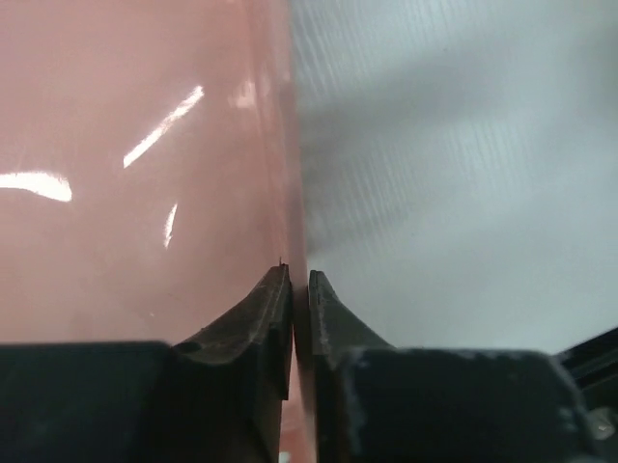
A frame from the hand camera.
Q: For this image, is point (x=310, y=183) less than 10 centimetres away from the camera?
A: No.
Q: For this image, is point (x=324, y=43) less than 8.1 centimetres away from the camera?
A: No.
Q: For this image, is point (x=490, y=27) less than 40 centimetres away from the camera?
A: Yes.
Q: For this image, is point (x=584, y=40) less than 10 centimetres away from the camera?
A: No.
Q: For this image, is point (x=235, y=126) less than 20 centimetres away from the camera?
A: Yes.
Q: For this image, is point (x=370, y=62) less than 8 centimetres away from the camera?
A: No.
